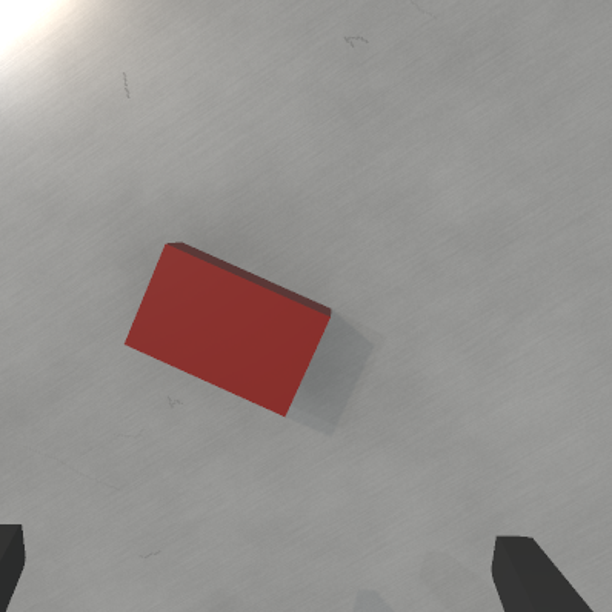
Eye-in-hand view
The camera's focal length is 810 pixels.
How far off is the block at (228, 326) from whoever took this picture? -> 23cm
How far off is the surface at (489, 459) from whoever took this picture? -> 25cm
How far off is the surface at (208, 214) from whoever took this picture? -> 25cm
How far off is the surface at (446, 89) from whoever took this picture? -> 24cm
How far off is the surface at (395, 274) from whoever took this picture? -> 25cm
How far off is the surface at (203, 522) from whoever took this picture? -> 26cm
